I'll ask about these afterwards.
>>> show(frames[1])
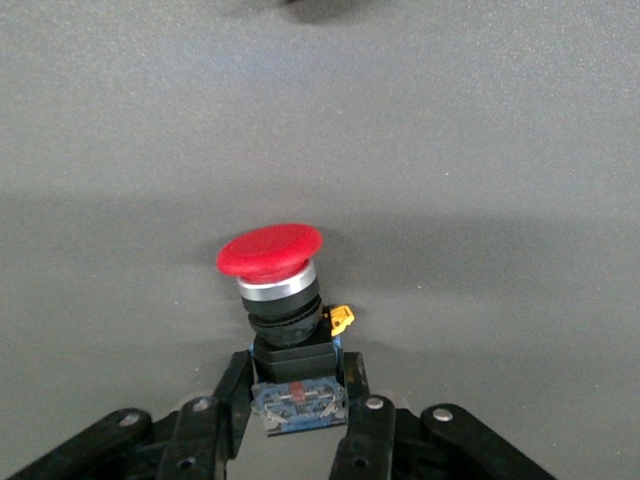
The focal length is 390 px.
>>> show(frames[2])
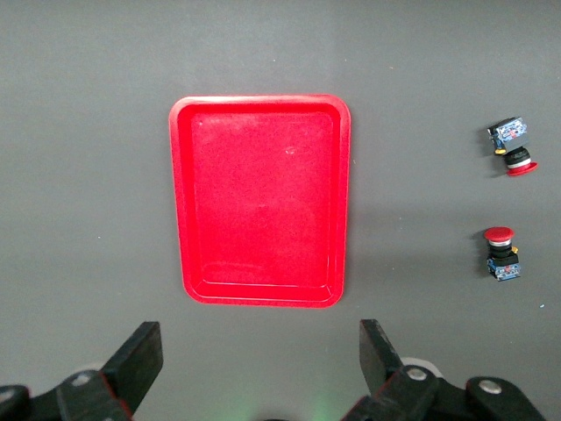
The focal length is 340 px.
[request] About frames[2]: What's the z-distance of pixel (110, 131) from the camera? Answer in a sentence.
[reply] The depth is 21.3 inches.
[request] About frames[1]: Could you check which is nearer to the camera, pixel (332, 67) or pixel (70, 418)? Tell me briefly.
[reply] Pixel (332, 67).
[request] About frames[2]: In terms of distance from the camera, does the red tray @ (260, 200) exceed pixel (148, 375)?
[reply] Yep
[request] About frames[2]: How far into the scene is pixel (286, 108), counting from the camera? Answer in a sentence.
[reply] That's 19.9 inches.
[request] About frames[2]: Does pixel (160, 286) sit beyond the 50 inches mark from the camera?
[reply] Nope
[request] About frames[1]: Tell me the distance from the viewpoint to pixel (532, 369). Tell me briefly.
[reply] About 7.2 inches from the camera.
